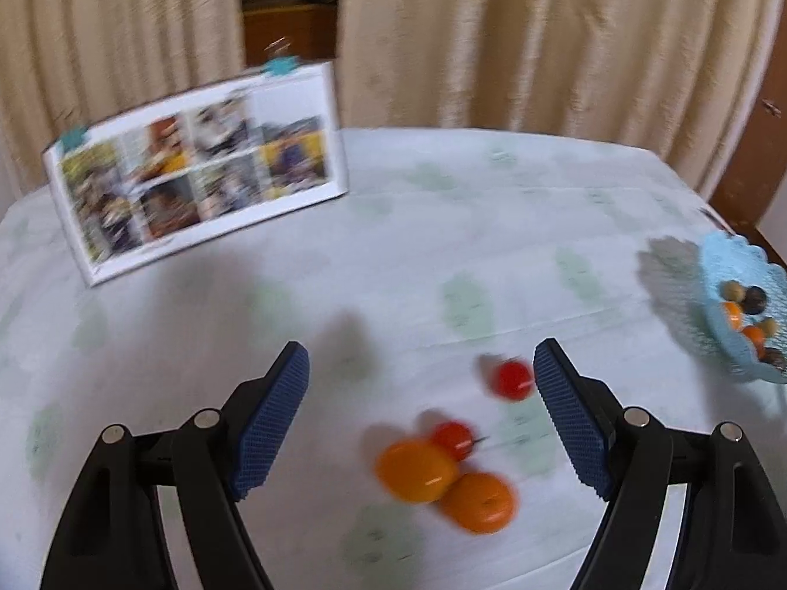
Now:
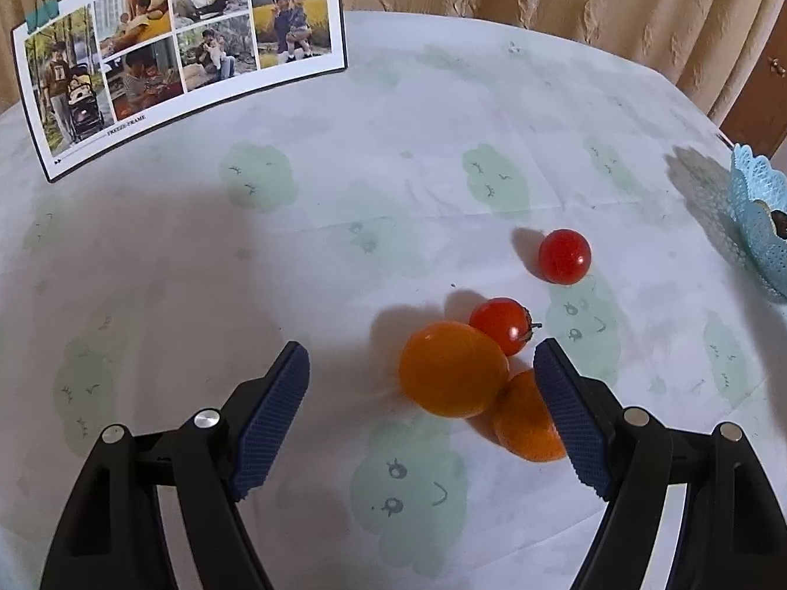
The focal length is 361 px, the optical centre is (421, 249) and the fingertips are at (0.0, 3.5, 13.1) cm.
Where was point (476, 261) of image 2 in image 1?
[443, 386]
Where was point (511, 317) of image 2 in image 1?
[463, 433]
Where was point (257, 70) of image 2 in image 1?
[267, 201]
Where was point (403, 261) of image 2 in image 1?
[384, 388]
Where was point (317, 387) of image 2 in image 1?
[317, 480]
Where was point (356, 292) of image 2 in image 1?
[346, 413]
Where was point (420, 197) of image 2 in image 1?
[401, 331]
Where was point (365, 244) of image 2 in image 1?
[354, 375]
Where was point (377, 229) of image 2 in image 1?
[364, 362]
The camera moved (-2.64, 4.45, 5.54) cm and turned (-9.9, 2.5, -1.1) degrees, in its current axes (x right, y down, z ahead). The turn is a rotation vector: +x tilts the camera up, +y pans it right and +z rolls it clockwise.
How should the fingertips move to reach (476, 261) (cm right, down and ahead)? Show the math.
Same point in image 1: (443, 386)
Lens distortion: too large to triangulate
Depth ≈ 18.8 cm
Right of the camera = (x − centre x) × depth / focal length = (476 − 421) × 18.8 / 361 = 2.9 cm
Down from the camera = (y − centre y) × depth / focal length = (261 − 249) × 18.8 / 361 = 0.6 cm
Offset = (right, down, depth) − fingertips = (2.9, 0.6, 18.8) − (0.0, 3.5, 13.1) = (2.9, -2.9, 5.7) cm
Would the fingertips close on that exact spot? no
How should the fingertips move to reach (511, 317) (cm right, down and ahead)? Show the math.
Same point in image 1: (463, 433)
Lens distortion: significant, but it mostly cancels in the depth
Without the rotation = (463, 433) rotated by (9.9, -2.5, 1.1) degrees = (442, 360)
Disparity in x = 442 − 511 = -69 px
Pixels from centre = 442 − 421 = 21 px
Depth = (focal length × move right − pixels from centre × move ahead) / disparity = (361 × (-2.64) − 21 × 5.54) / (-69) = (-953.04 − 116.34) / (-69) = -1069.38 / (-69) = 15.5 cm
Right of the camera ≈ 4.0 cm
Down from the camera ≈ 3.0 cm
Offset = (right, down, depth) − fingertips = (4.0, 3.0, 15.5) − (0.0, 3.5, 13.1) = (4.0, -0.5, 2.4) cm
Would the fingertips close on that exact spot? no
